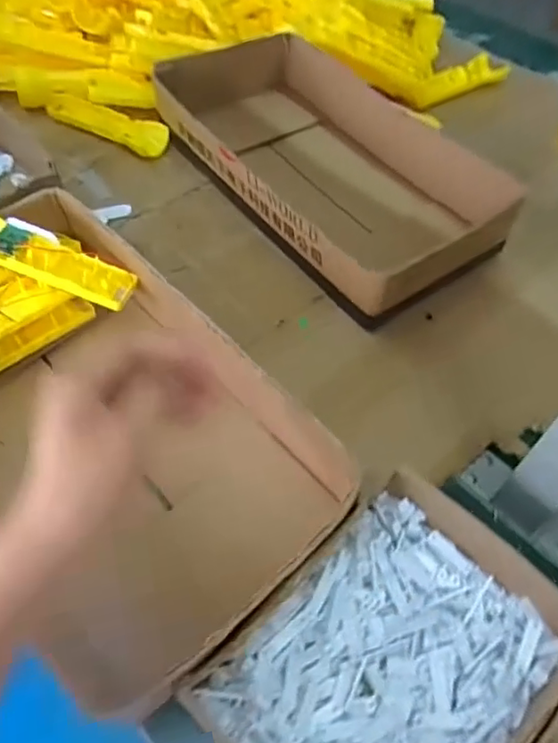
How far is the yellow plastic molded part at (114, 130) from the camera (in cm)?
74.3
